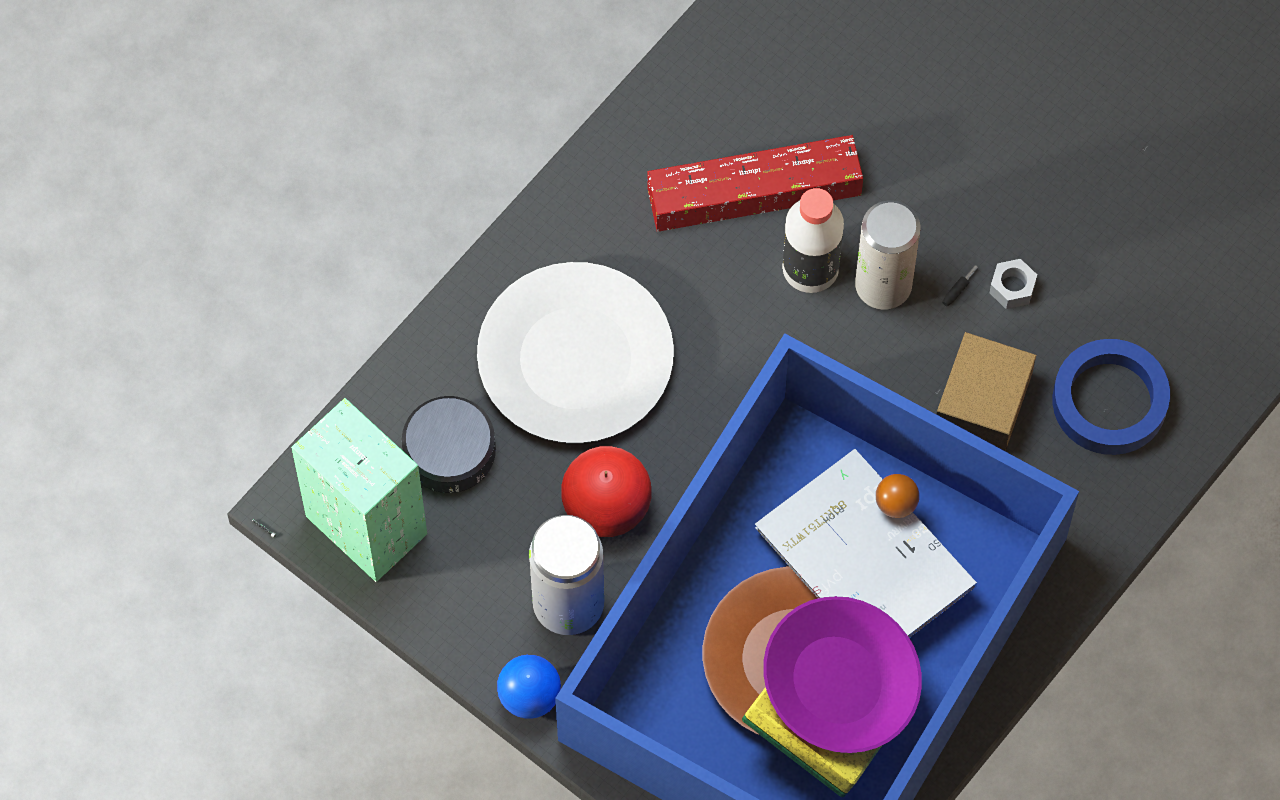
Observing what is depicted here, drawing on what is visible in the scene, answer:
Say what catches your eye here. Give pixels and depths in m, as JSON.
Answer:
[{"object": "nut", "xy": [1013, 271], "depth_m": 3.876}, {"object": "plate", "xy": [842, 674], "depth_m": 3.671}]

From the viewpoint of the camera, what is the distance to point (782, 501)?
379.7cm

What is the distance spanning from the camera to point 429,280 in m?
4.825

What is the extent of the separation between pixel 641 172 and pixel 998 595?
53.4cm

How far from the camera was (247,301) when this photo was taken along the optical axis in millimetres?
4815

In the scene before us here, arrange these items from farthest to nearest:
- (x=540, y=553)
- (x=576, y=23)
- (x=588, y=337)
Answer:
(x=576, y=23)
(x=588, y=337)
(x=540, y=553)

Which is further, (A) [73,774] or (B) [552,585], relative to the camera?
(A) [73,774]

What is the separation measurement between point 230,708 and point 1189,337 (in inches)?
50.95

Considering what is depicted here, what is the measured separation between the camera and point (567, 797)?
15.044ft

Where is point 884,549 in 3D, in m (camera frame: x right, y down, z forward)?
(0.220, 0.135, 3.747)

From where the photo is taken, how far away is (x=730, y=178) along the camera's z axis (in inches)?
152.88

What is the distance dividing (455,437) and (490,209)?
3.619 ft

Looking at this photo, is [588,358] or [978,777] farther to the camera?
[978,777]

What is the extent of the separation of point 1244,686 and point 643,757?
4.017 feet

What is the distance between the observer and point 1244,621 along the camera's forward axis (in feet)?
15.301

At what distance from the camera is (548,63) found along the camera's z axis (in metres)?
4.933

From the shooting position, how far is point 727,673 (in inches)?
146.54

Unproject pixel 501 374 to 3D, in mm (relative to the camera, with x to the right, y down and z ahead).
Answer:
(-128, -24, 3836)
